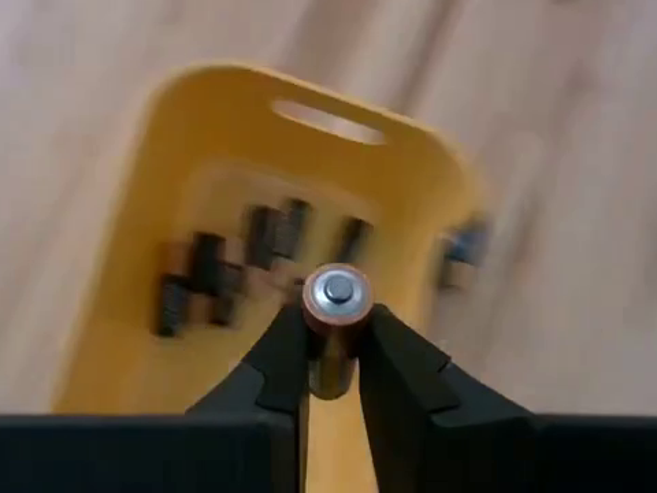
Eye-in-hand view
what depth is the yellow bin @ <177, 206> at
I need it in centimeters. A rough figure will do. Estimated at 23 centimeters.
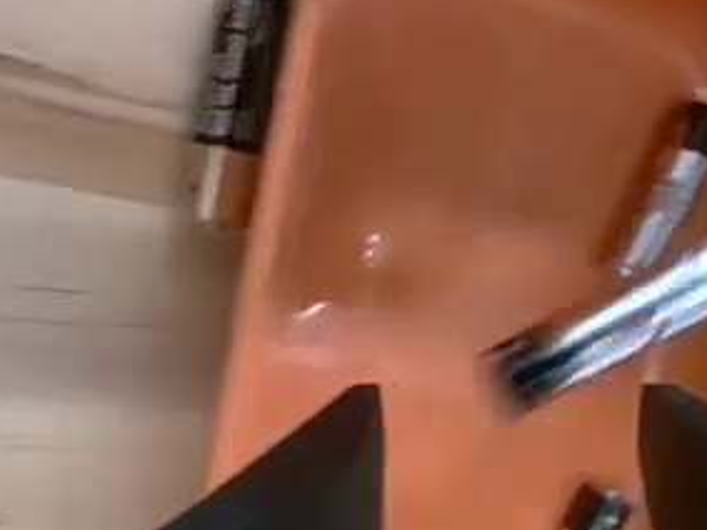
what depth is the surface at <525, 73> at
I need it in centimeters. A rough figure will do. Estimated at 19 centimeters.
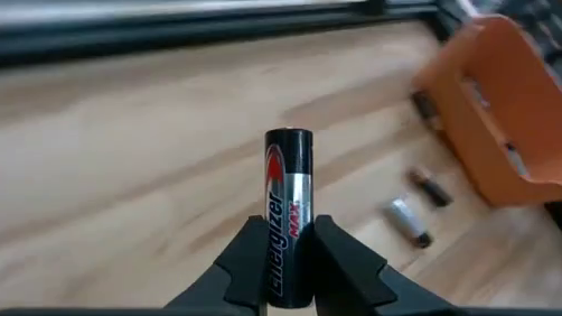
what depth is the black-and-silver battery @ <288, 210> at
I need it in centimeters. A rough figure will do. Estimated at 9 centimeters.
